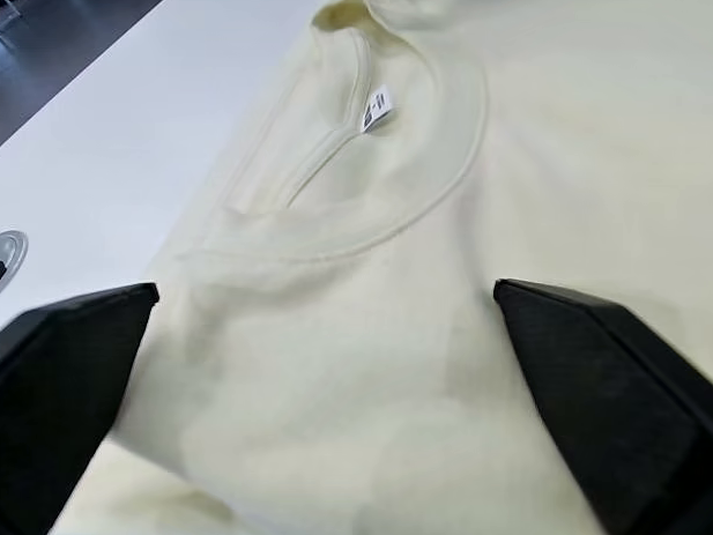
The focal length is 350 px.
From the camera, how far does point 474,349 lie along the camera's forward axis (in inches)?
3.30

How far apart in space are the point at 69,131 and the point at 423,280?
0.348 meters

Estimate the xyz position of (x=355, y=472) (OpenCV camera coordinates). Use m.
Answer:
(0.000, 0.044, 0.073)

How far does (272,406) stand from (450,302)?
5.2 centimetres

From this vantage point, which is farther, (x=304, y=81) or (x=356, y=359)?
(x=304, y=81)

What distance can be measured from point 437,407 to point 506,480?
0.023 m

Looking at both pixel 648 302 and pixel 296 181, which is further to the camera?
pixel 296 181

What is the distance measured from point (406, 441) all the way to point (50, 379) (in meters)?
0.069

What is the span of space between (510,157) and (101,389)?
0.140 m

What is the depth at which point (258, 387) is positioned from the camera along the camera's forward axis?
87mm

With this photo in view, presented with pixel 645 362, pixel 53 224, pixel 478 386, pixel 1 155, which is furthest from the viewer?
pixel 1 155

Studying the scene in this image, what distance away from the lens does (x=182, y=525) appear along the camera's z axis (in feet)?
0.270

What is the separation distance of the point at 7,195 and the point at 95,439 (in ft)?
0.965

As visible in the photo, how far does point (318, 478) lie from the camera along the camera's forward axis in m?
0.073

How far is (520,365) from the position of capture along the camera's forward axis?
0.080 metres

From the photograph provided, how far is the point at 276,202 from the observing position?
0.507 ft

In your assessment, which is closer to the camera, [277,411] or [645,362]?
[645,362]

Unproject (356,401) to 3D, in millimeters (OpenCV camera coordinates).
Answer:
(0, 32, 81)

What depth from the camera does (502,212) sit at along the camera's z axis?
116mm

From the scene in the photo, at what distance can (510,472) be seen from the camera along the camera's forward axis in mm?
78

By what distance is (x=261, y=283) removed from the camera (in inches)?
4.44

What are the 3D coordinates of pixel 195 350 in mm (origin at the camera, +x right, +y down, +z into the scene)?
(-49, 25, 105)

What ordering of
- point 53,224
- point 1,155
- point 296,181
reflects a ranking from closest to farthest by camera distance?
point 296,181 → point 53,224 → point 1,155
